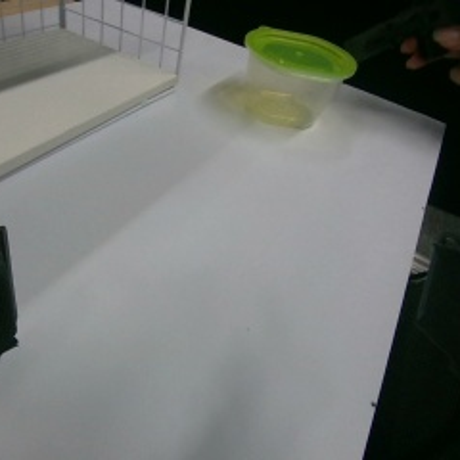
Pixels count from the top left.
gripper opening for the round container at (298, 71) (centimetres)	8
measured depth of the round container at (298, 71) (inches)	14
